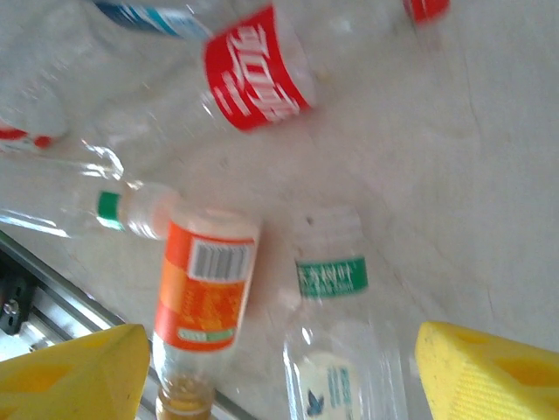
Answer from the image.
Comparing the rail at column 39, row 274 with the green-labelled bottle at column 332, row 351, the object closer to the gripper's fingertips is the green-labelled bottle.
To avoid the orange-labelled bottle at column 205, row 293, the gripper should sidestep right.
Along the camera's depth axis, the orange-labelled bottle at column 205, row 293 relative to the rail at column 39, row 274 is closer.
